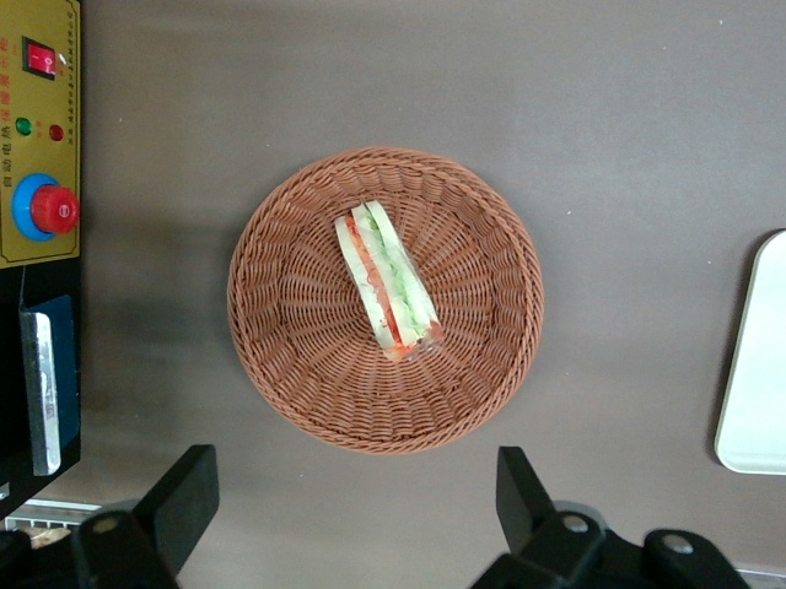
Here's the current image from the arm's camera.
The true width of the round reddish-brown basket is 29.1 cm.
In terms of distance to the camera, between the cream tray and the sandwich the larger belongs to the cream tray.
